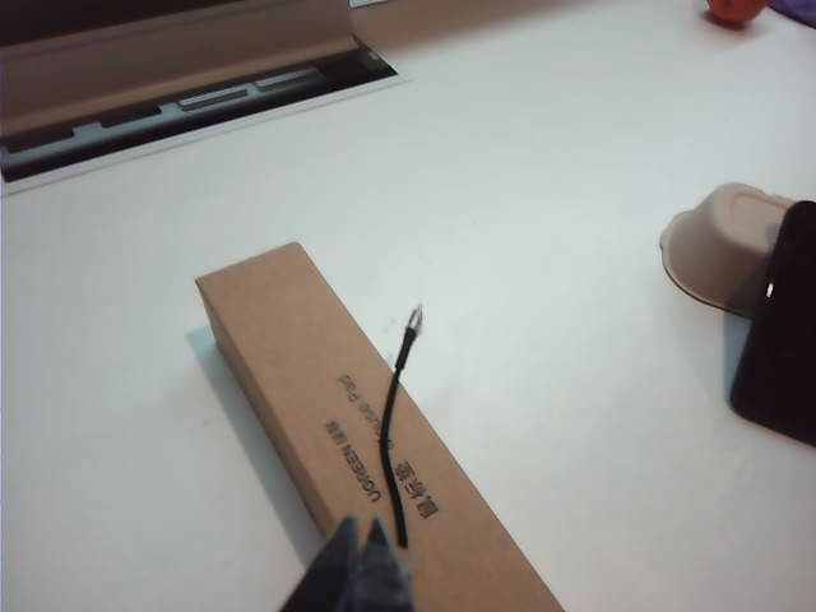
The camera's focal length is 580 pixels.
Q1. Which side should I shove the pale tray @ (721, 244) from, left or right, so it slides out of the frame across the more distant side edge?
A1. right

Q2. Panning which way, right or left, would carry the pale tray @ (721, 244) out of view before it ever reaches the centre?
A2. left

